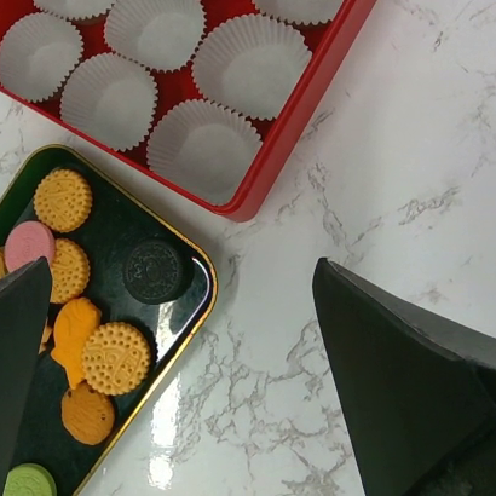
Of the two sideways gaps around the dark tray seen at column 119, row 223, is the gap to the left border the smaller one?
Yes

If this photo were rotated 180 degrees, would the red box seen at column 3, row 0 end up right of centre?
Yes

